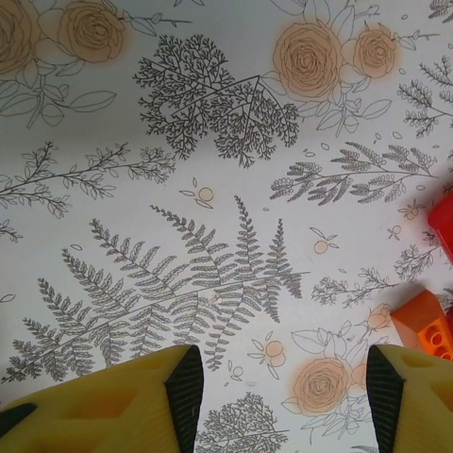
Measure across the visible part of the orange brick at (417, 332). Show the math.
Physical span ~ 3.1 cm
Edges: (402, 340), (446, 320)
Span in the image = sqrt((446 - 402)**2 + (340 - 320)**2) = 48 px
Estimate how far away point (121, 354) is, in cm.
19.3
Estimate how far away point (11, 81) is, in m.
0.16
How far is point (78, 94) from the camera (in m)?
0.17
